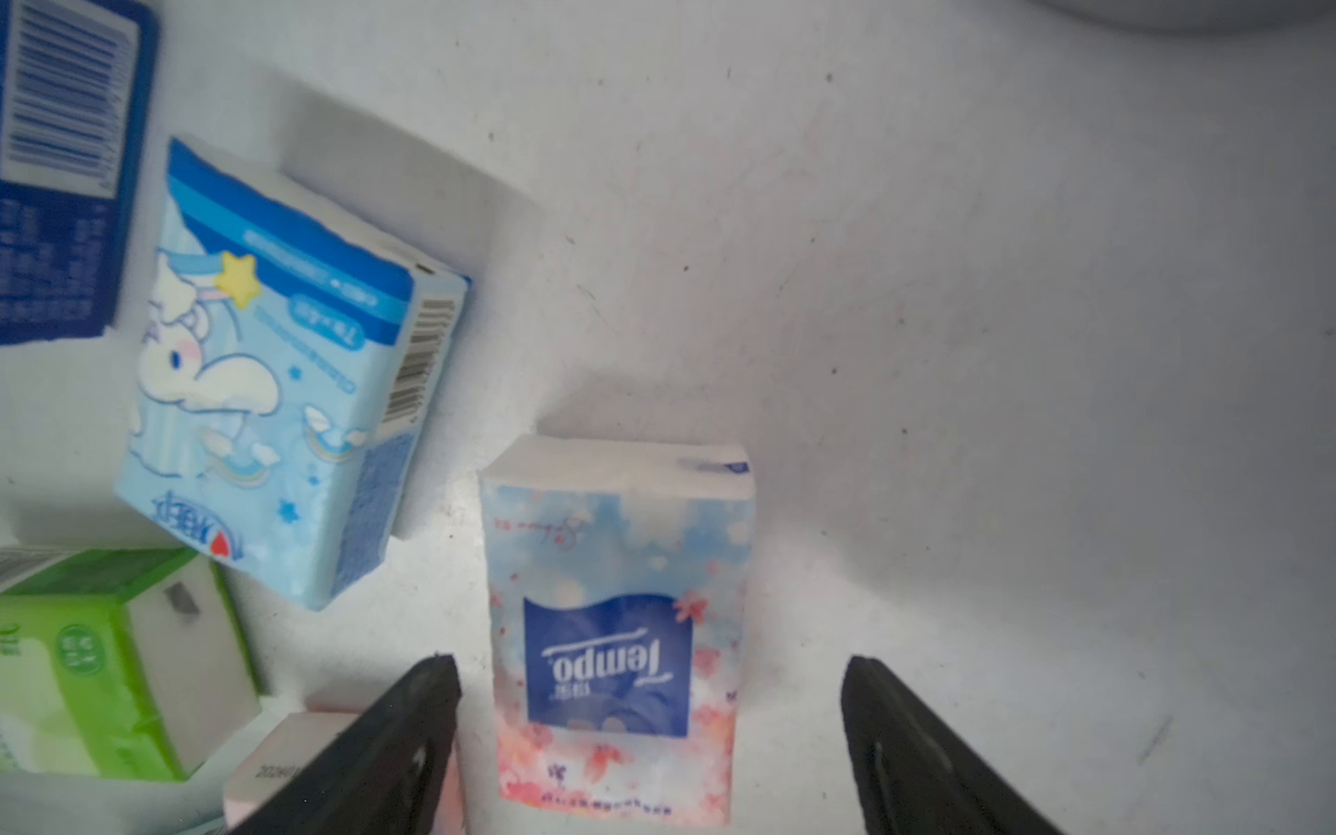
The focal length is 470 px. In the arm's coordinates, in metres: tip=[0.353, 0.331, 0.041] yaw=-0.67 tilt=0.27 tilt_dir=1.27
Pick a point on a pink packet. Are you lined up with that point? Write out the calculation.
Pink packet: pixel (614, 621)
Spot straight below the gripper: (653, 684)
Gap right in the image ≈ -0.008 m
Gap up in the image ≈ 0.014 m
Image right, in the arm's axes = (cos(yaw), sin(yaw)) = (cos(-0.67), sin(-0.67)) = (0.784, -0.621)
Image up, in the arm's axes = (-sin(yaw), cos(yaw)) = (0.621, 0.784)
Move = gap right · image right + gap up · image up = -0.008 · (0.784, -0.621) + 0.014 · (0.621, 0.784) = (0.002, 0.016) m
New position = tip + move = (0.353, 0.331) + (0.002, 0.016) = (0.355, 0.347) m
Distance to move = √(0.002² + 0.016²) = 0.016 m
Lined up (within 0.02 m)? 0.016 < 0.02, so yes
